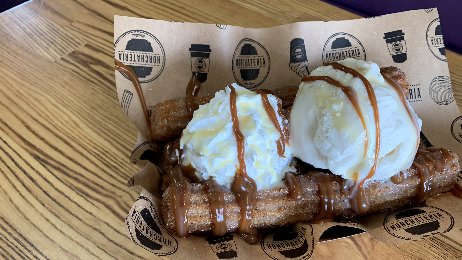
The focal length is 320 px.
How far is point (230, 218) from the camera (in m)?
0.160
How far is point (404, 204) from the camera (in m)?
0.176
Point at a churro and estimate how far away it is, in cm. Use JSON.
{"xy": [309, 205], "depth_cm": 16.5}
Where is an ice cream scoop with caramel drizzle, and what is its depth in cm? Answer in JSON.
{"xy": [354, 126], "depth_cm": 15.0}
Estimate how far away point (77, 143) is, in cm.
20.0
